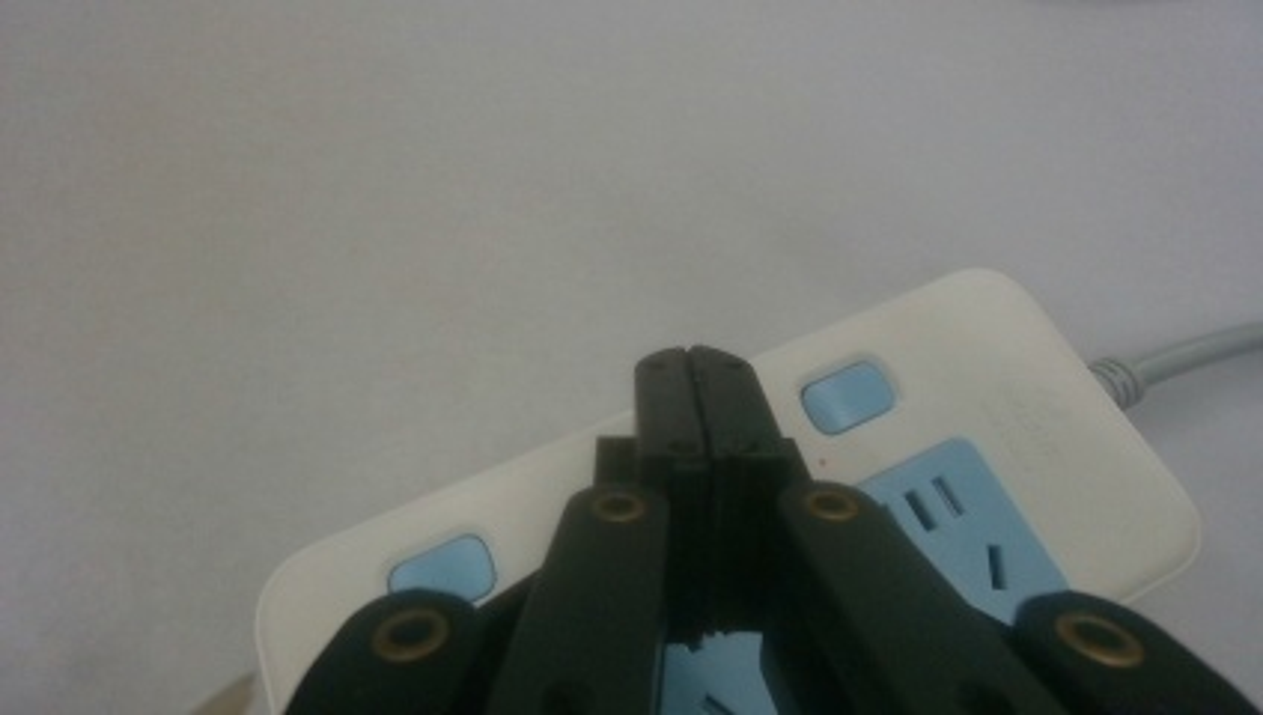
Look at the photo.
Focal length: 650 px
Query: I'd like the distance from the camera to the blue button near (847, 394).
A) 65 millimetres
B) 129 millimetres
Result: B
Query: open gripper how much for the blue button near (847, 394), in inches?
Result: 0.4 inches.
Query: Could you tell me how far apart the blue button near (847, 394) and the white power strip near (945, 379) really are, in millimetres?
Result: 21 millimetres.
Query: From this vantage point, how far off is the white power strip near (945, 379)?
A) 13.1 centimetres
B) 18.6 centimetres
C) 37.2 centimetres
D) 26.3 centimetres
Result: A
